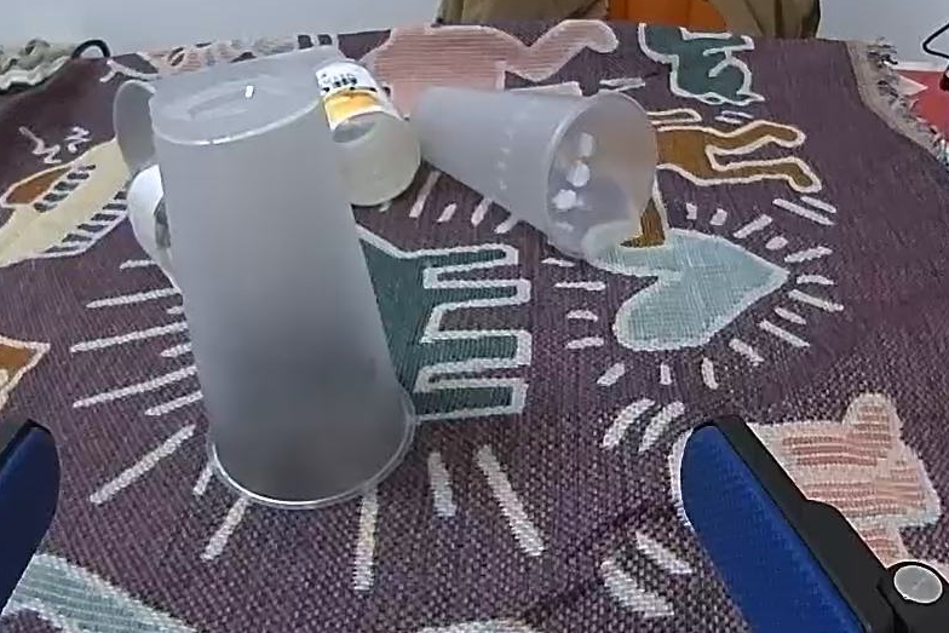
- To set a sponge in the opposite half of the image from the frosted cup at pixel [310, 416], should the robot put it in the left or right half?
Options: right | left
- right
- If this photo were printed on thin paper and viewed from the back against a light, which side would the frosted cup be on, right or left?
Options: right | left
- right
